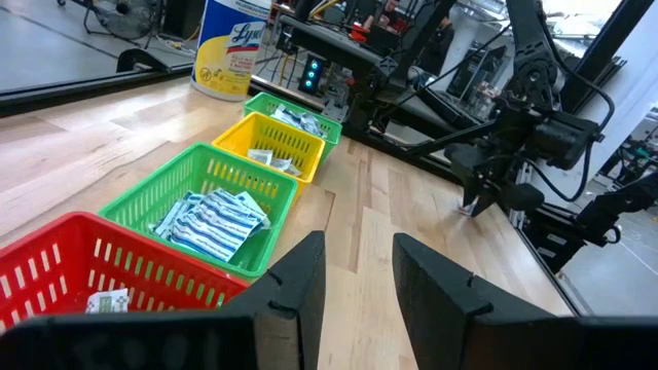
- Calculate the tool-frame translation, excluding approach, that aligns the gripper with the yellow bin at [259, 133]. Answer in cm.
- 12.0cm to the left / 3.7cm down
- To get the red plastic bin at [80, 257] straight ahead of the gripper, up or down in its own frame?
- down
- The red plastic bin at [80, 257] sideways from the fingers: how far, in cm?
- 17.6cm to the left
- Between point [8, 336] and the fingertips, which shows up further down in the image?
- point [8, 336]
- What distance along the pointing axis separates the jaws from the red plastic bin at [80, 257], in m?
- 0.091m
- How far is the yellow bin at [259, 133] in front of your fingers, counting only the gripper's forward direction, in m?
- 0.401m
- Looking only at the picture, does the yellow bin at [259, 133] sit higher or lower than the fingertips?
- higher
